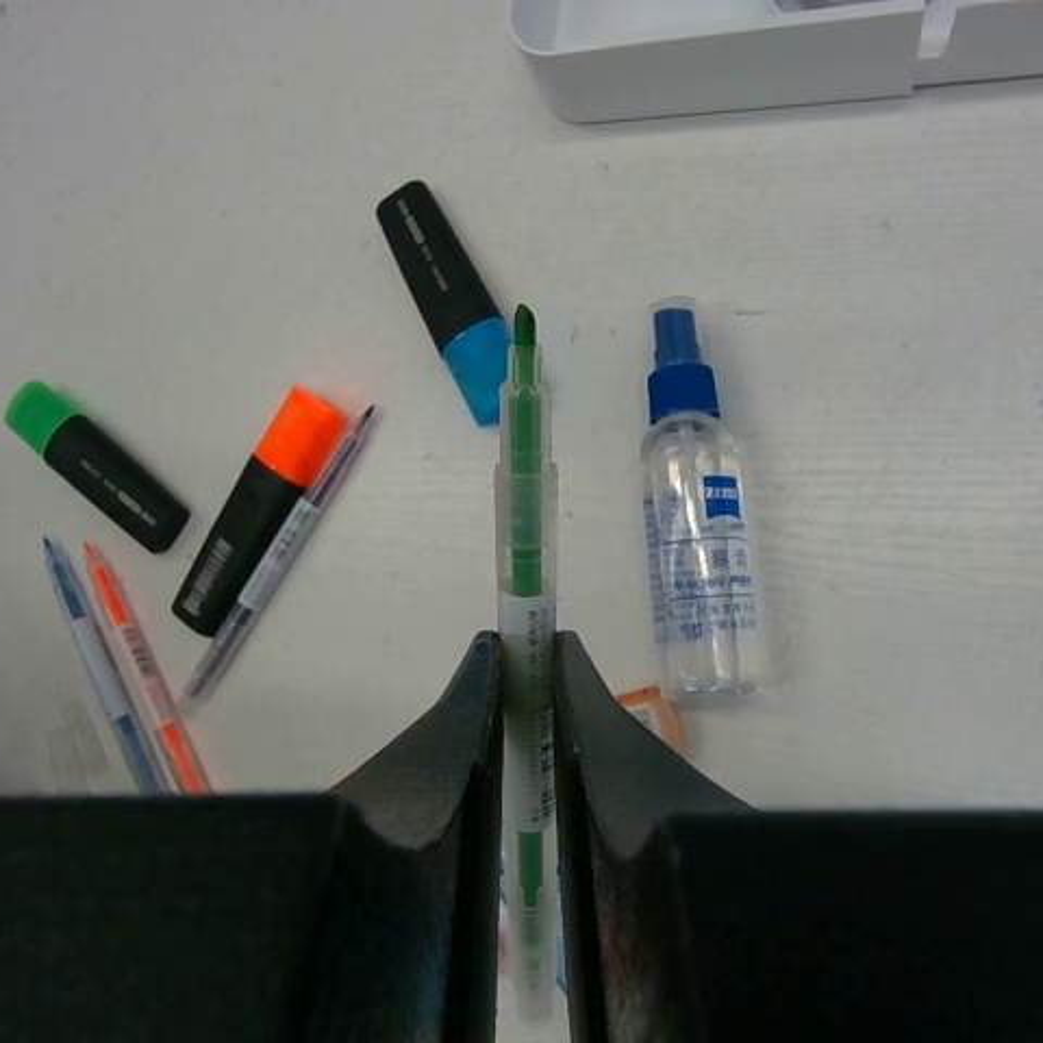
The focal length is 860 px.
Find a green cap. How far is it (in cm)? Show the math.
Location: (40, 411)
Endpoints: (19, 433), (57, 394)
Size in pixels = sqrt((57 - 19)^2 + (433 - 394)^2) = 54 px
Physical size ≈ 2.4 cm
Depth = focal length * physical size / size in pixels = 860 * 2.4 / 54 = 38.2 cm
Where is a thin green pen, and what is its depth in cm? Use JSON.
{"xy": [524, 483], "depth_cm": 13.0}
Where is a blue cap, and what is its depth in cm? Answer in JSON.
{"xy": [683, 381], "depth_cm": 27.4}
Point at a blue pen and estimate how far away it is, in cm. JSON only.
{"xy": [142, 761], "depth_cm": 34.5}
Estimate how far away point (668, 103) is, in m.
0.304
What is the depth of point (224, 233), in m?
0.372
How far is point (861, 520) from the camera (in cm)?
27.3
